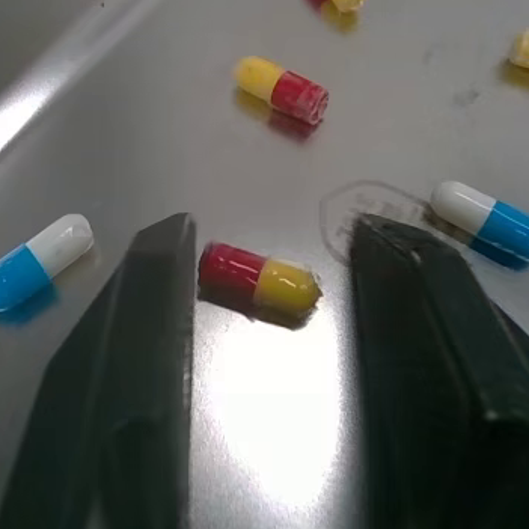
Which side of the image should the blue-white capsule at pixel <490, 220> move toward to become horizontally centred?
left
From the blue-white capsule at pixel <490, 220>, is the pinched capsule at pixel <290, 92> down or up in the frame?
up
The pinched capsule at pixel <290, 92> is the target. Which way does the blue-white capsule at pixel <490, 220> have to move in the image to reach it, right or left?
left
